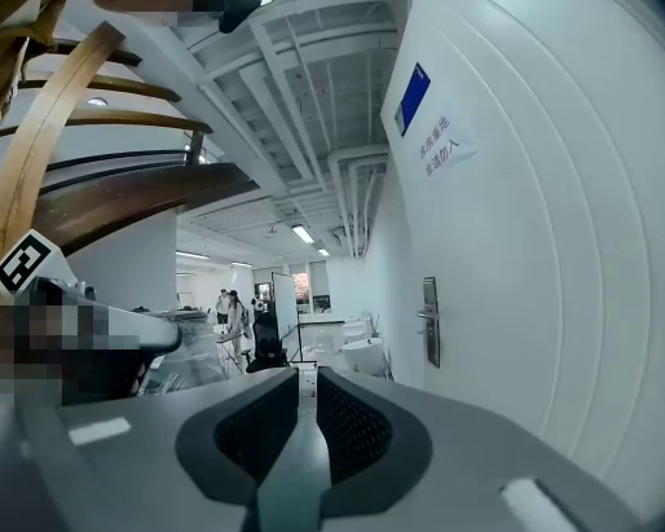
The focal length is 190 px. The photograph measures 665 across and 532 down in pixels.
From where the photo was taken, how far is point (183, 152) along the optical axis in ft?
7.202

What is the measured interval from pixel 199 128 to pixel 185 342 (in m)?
1.373

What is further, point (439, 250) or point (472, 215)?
point (439, 250)

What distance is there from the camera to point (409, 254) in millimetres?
1451

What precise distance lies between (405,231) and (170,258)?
8.819 feet

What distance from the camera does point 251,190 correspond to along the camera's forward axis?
80.32 inches

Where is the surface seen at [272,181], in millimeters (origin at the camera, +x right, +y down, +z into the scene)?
(-624, -904, 1943)

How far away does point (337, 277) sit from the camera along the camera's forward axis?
497.7 centimetres

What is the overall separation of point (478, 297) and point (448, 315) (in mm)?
162

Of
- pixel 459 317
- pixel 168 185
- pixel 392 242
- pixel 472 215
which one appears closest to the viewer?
pixel 472 215

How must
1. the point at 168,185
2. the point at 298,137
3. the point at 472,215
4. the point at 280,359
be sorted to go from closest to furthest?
the point at 472,215
the point at 168,185
the point at 298,137
the point at 280,359

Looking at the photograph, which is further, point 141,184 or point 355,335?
point 355,335

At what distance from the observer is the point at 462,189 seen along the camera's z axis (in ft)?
1.560

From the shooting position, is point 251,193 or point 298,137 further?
point 251,193

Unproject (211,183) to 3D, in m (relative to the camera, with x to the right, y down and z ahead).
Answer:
(-0.830, -0.593, 1.167)

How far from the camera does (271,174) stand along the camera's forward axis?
5.896ft

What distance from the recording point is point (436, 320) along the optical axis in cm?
66.0

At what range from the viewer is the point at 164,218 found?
1956 mm

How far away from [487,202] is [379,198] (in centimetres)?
196.4

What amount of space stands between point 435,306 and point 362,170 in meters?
1.792

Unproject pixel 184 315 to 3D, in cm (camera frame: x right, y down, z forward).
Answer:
(-77.1, 25.4, 83.8)

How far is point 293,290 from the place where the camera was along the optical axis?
10.347 ft

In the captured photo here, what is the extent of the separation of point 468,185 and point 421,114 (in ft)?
1.099
